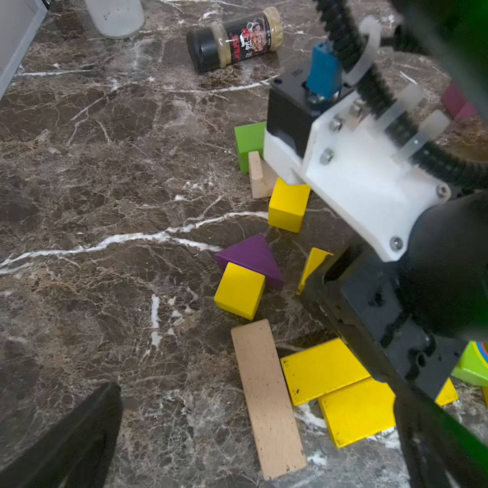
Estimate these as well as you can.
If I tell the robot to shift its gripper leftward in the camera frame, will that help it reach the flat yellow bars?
no

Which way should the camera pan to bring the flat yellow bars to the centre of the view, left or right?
right

